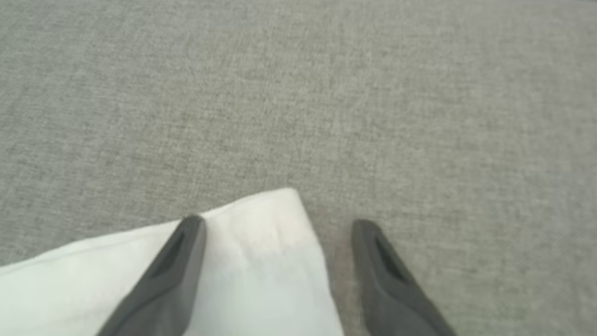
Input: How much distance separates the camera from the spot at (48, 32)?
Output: 0.145m
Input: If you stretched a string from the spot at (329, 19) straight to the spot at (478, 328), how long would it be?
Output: 0.116m
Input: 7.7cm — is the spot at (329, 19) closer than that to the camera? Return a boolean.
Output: false
